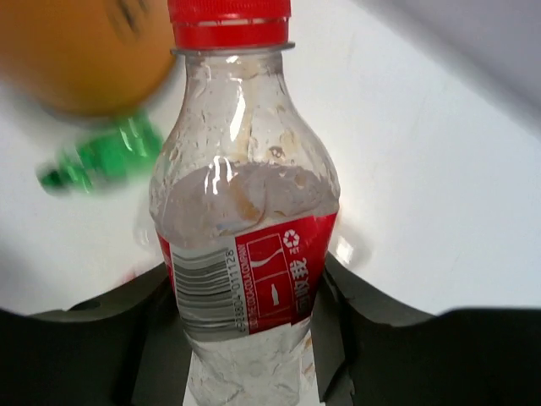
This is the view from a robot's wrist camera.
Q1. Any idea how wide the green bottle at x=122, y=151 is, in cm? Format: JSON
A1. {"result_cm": 7}

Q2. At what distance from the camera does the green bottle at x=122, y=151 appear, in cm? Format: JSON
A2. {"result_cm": 43}

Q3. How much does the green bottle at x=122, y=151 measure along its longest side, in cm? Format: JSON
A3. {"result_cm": 18}

